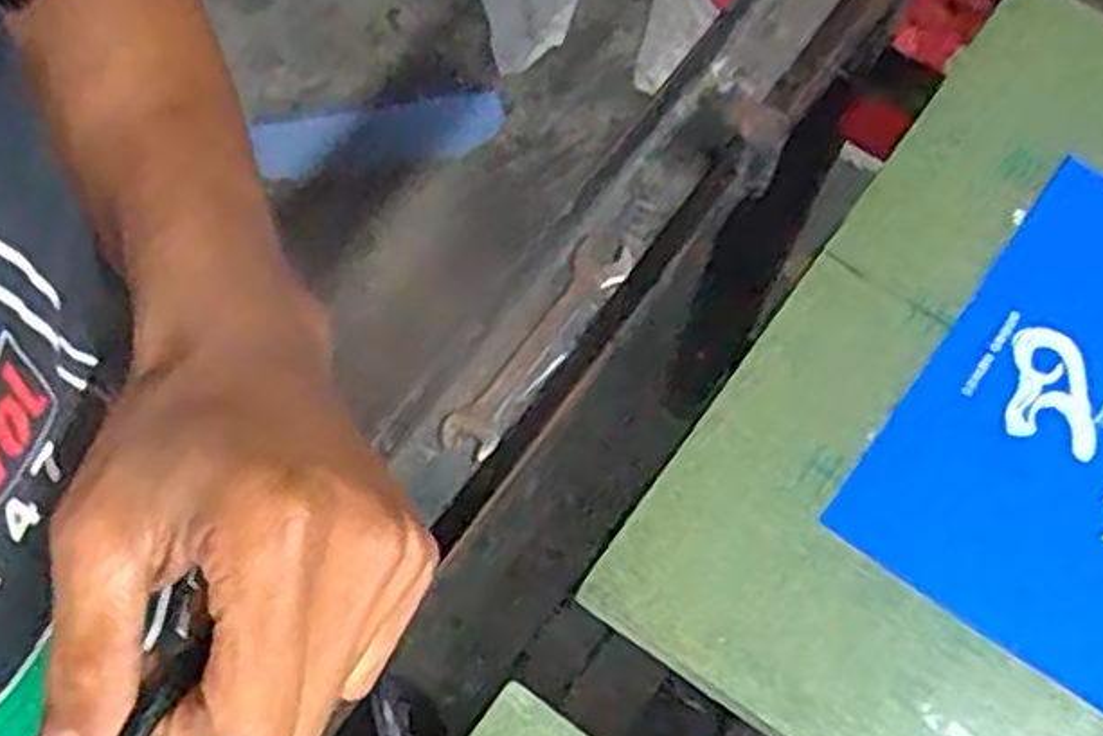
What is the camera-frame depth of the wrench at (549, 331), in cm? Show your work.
Edges: (624, 242), (454, 452)
Real span across the line of sight ≈ 13.9 cm
Span in the image = √((624 - 454)² + (452 - 242)²) = 270 px
Focal length ≈ 1120 px
Depth = focal length × real span / span in the image = 1120 × 13.9 / 270 = 57.7 cm
